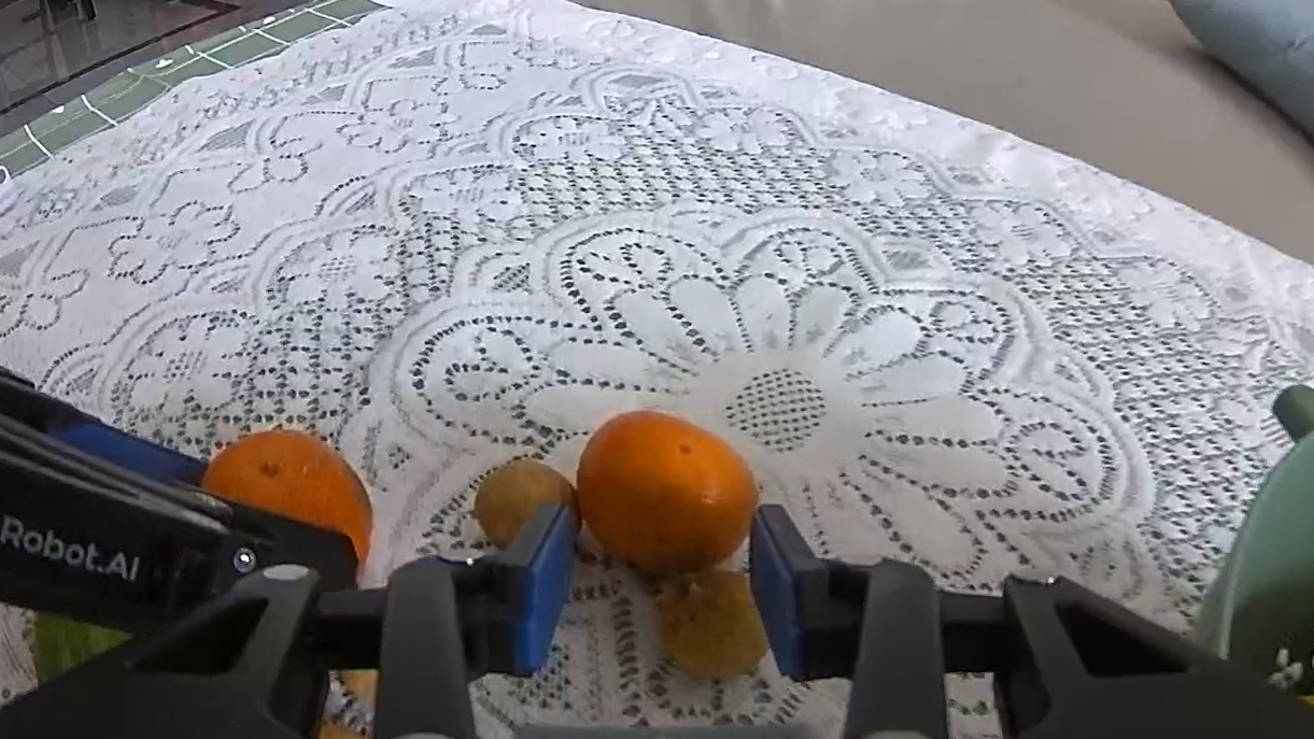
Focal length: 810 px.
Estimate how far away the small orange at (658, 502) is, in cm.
19.7
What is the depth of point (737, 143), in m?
0.397
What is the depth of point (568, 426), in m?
0.244
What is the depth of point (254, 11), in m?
1.962
